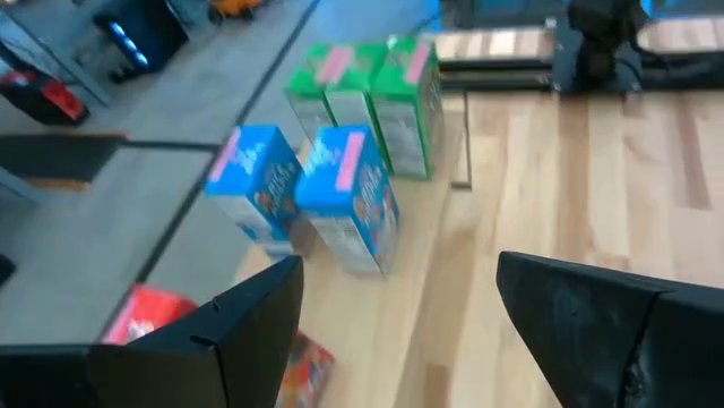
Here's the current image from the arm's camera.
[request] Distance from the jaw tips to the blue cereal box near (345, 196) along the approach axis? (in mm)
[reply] 145 millimetres
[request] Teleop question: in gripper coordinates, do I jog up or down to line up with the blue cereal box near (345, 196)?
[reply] Down
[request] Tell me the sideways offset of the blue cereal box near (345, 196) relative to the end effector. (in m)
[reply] Left: 0.024 metres
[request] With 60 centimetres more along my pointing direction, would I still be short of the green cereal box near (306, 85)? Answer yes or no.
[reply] No
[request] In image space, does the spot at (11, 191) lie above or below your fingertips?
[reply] Above
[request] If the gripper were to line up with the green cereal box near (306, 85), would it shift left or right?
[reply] Left
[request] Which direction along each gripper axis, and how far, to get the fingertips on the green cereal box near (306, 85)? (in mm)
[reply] Left: 68 millimetres, up: 46 millimetres, forward: 269 millimetres
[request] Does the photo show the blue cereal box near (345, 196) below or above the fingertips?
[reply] Above
